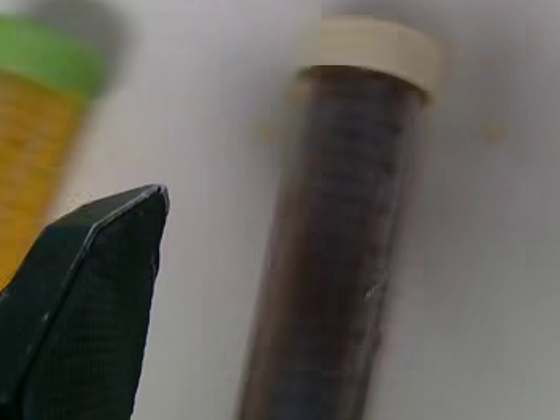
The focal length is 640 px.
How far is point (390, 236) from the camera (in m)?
0.143
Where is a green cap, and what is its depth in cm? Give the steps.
Position in the image: (23, 46)
Edges: (20, 75), (37, 22)
Span in pixels = √((37 - 20)² + (75 - 22)²) = 56 px
True span ≈ 1.3 cm
Depth = focal length · true span / span in pixels = 640 · 1.3 / 56 = 14.9 cm
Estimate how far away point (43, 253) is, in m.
0.071
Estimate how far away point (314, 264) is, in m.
0.138
